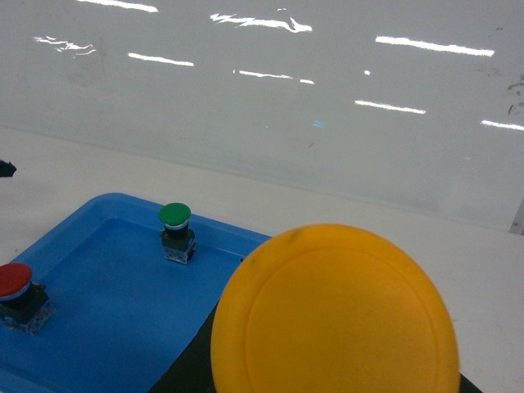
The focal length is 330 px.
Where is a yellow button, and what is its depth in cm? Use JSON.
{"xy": [328, 310], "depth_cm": 6.6}
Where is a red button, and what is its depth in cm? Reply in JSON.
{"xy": [15, 274], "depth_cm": 31.0}
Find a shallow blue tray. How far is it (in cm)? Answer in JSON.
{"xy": [132, 306], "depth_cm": 37.3}
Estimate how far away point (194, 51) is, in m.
0.562
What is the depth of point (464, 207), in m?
0.552
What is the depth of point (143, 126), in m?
0.634
